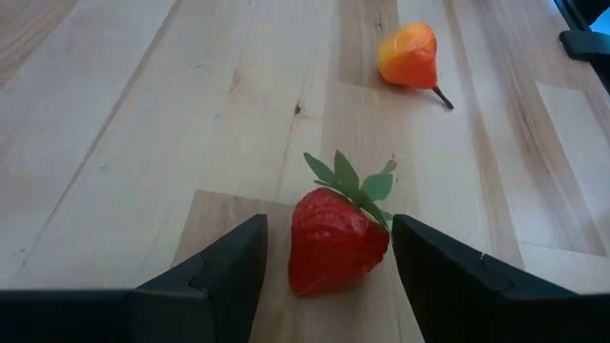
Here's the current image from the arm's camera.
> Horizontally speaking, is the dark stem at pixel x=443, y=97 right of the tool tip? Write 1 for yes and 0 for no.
1
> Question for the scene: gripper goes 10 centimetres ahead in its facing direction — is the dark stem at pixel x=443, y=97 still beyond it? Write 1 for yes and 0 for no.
0
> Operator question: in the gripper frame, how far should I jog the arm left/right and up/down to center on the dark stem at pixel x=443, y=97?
6.2 centimetres to the right / 3.8 centimetres up
